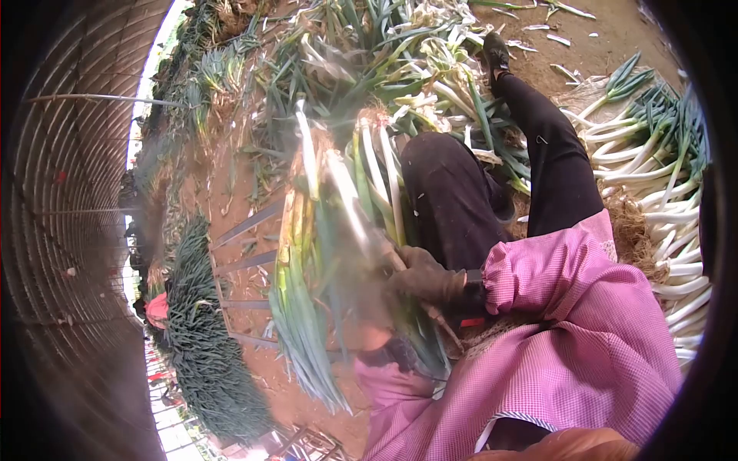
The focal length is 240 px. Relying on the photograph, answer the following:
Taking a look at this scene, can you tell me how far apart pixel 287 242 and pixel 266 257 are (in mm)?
344

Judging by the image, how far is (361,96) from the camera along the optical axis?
2.555ft

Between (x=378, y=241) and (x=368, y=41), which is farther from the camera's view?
(x=368, y=41)

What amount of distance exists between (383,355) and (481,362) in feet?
0.617

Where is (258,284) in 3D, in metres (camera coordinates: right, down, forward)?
(-0.655, 0.389, 1.408)

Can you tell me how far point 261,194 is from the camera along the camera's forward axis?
1.302 m

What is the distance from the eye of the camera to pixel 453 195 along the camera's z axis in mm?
368

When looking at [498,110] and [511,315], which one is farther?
[498,110]

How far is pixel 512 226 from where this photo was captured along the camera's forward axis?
663 millimetres

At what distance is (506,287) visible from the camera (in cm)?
25.6

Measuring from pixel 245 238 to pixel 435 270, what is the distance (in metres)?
1.365

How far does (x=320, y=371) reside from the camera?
1.926 feet

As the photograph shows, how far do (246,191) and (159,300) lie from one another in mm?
1848

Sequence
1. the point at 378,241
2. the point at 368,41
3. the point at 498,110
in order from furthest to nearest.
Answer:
the point at 368,41, the point at 498,110, the point at 378,241

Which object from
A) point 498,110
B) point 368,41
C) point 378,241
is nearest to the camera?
point 378,241

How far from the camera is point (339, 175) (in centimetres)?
52.4

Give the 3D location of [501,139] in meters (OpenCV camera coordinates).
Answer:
(0.468, -0.281, 0.640)

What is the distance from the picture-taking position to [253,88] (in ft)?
4.557

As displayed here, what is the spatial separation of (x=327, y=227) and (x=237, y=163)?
48.55 inches

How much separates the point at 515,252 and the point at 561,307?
0.395 feet

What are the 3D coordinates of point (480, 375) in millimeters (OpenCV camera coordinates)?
(145, 181, 212)

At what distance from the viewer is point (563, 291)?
19.9cm
